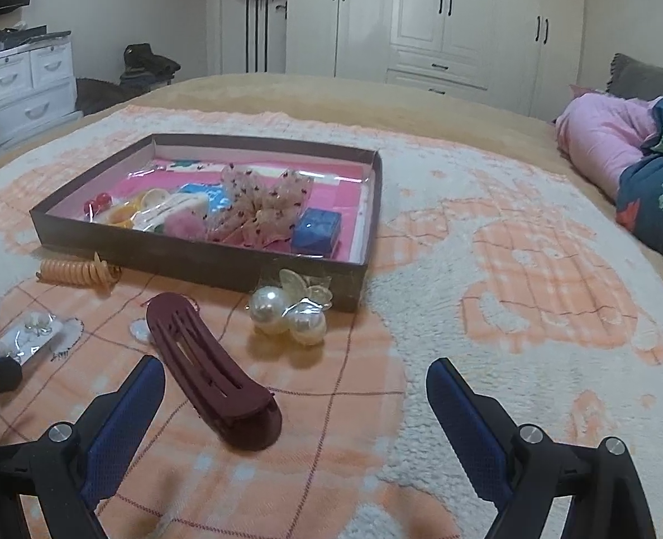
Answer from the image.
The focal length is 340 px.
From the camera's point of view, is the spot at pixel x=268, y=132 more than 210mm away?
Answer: yes
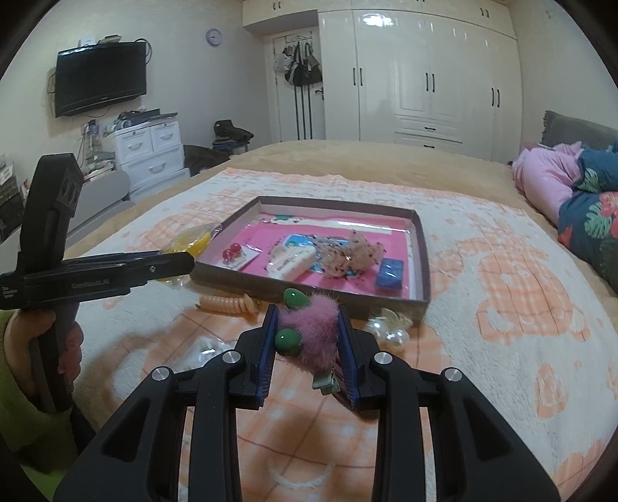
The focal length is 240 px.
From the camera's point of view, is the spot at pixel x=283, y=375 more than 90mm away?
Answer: yes
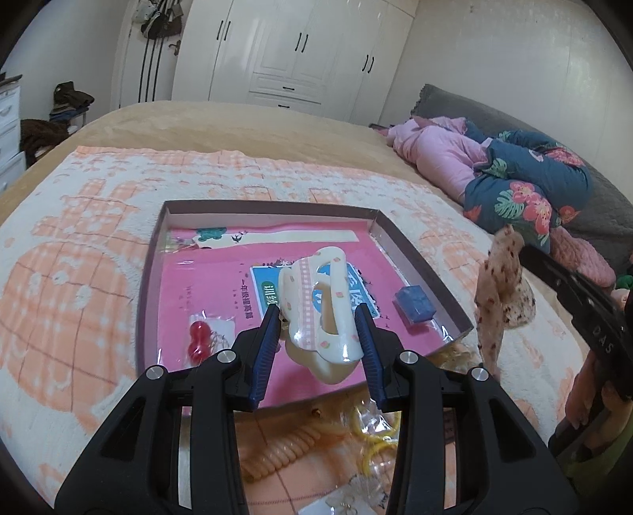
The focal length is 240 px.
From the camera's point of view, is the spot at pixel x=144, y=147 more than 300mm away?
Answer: yes
